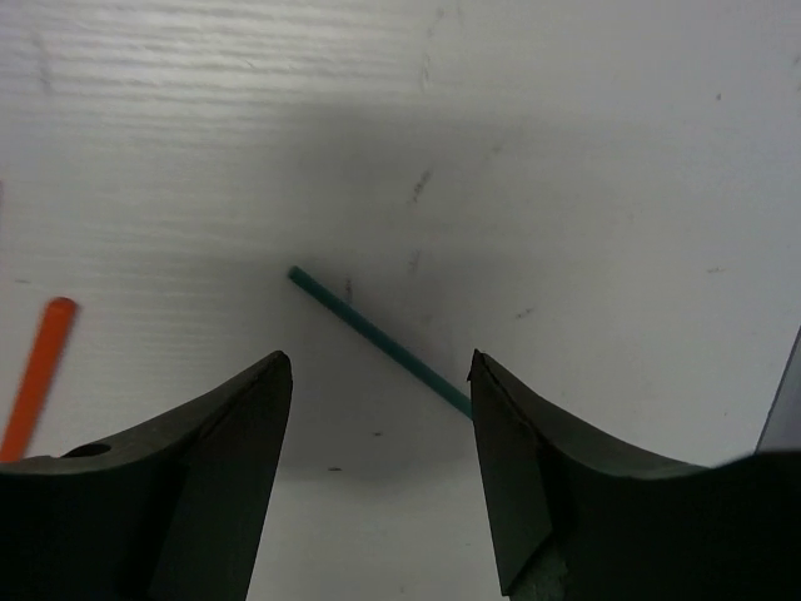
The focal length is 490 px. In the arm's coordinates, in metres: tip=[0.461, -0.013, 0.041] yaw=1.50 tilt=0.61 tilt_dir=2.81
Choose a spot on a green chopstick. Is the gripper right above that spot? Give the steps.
Green chopstick: at (298, 276)
Going straight down, the gripper lands at: (371, 335)
Error right in the picture: about -0.024 m
Error up in the picture: about 0.022 m
Picture right, in the arm's axes = (cos(yaw), sin(yaw)) = (cos(1.50), sin(1.50)) = (0.071, 0.997)
Picture up, in the arm's axes = (-sin(yaw), cos(yaw)) = (-0.997, 0.071)
Move = error right * picture right + error up * picture up = -0.024 * (0.071, 0.997) + 0.022 * (-0.997, 0.071) = (-0.024, -0.022) m
Goal = tip + move = (0.461, -0.013) + (-0.024, -0.022) = (0.437, -0.035) m
Length of the move = sqrt((-0.024)^2 + (-0.022)^2) = 0.033 m
Lined up (within 0.02 m)? 0.033 >= 0.02, so no
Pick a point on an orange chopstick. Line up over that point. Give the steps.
Orange chopstick: at (59, 312)
Going straight down, the gripper lands at: (371, 335)
Error right in the picture: about -0.096 m
Error up in the picture: about 0.014 m
Picture right, in the arm's axes = (cos(yaw), sin(yaw)) = (cos(1.50), sin(1.50)) = (0.071, 0.997)
Picture up, in the arm's axes = (-sin(yaw), cos(yaw)) = (-0.997, 0.071)
Move = error right * picture right + error up * picture up = -0.096 * (0.071, 0.997) + 0.014 * (-0.997, 0.071) = (-0.021, -0.095) m
Goal = tip + move = (0.461, -0.013) + (-0.021, -0.095) = (0.440, -0.108) m
Length of the move = sqrt((-0.021)^2 + (-0.095)^2) = 0.097 m
Lined up already (within 0.02 m)? 0.097 >= 0.02, so no
